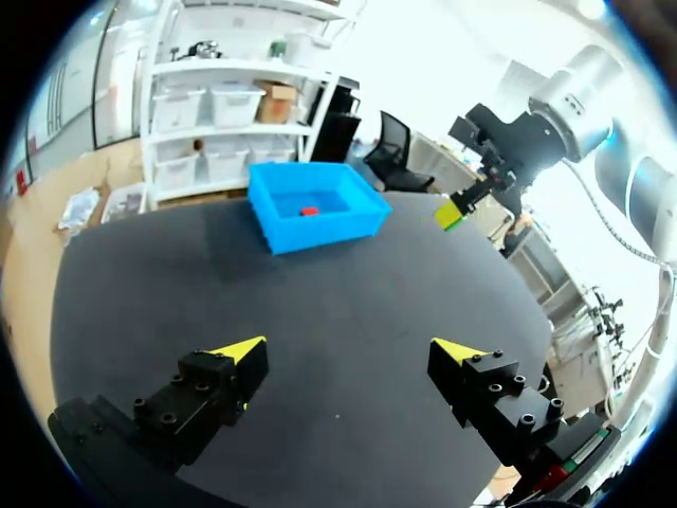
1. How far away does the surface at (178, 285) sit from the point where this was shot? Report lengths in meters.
Roughly 0.233 meters.
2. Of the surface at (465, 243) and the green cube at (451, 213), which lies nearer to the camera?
Closer: the green cube at (451, 213)
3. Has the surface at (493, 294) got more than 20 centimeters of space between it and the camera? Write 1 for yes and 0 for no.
1
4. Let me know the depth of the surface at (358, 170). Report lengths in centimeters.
It's about 199.8 centimeters away.
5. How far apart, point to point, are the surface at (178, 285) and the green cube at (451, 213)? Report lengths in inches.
They're about 13.6 inches apart.
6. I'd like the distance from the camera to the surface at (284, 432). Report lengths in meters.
Roughly 0.176 meters from the viewpoint.
